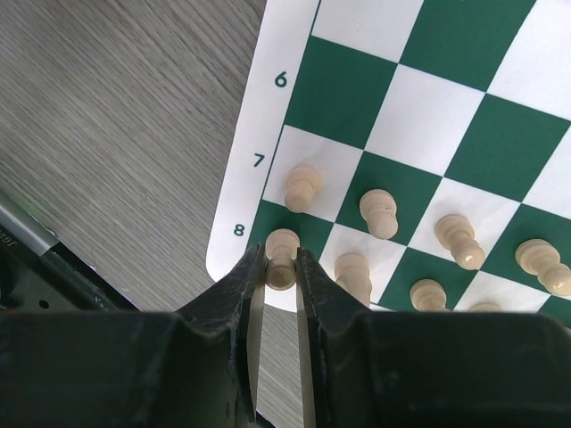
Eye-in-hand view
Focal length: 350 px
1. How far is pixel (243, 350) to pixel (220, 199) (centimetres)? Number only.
10.5
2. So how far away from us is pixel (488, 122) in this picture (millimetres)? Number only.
142
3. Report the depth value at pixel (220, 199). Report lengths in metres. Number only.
0.170
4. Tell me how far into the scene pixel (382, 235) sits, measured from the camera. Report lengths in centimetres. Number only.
13.8
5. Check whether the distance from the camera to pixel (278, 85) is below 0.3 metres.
Yes
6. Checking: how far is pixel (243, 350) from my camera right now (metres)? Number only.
0.074
